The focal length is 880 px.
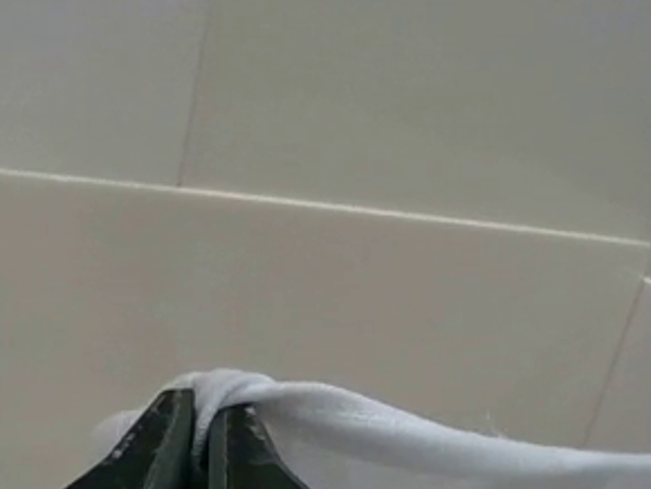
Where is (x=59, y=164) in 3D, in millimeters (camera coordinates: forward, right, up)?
(688, -213, 64)

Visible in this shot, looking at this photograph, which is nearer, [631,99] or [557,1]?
[557,1]

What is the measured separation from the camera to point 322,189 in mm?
820

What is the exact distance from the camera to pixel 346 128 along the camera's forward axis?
81.2cm

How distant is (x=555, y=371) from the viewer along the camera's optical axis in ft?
3.227

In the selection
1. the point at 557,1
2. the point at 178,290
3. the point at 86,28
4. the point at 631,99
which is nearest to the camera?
the point at 86,28

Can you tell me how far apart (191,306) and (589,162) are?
1.452 ft

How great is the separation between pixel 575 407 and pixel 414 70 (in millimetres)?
440

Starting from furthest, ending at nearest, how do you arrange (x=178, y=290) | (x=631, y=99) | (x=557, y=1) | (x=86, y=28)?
(x=631, y=99) > (x=557, y=1) > (x=178, y=290) > (x=86, y=28)

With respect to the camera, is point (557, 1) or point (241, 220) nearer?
point (241, 220)

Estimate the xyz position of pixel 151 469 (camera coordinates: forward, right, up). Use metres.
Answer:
(0.103, -0.021, -0.027)

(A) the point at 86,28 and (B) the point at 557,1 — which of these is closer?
(A) the point at 86,28

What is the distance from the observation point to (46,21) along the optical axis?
64.8 centimetres

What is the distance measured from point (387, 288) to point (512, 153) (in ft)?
0.608

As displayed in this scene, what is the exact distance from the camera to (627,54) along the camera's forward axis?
91.7cm

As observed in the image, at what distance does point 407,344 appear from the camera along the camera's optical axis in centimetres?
88.5

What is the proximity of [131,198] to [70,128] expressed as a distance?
7.6cm

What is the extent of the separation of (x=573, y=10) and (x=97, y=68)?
463 mm

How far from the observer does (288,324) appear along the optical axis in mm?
820

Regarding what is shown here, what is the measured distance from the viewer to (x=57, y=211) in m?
0.696

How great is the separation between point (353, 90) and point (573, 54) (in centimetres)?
23.5

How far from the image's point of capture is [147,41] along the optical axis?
68.8cm

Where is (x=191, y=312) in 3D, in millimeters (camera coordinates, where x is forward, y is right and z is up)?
(775, -120, -62)
